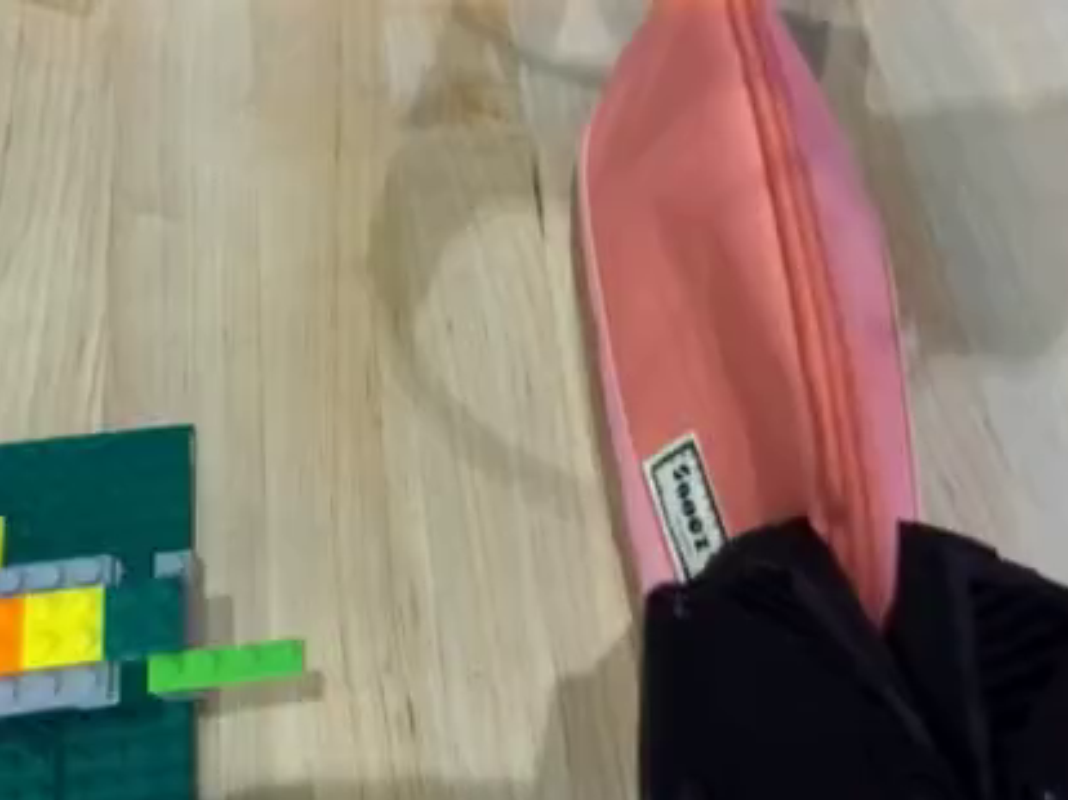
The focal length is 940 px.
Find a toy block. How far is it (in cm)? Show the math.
Location: (205, 669)
Endpoints: (149, 677), (302, 655)
Size in the image = √((302 - 149)² + (677 - 655)²) = 155 px
True size ≈ 3.2 cm
Distance from the camera = focal length · true size / size in the image = 940 · 3.2 / 155 = 19.4 cm
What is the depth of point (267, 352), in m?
0.289
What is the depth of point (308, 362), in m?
0.289
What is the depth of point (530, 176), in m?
0.322
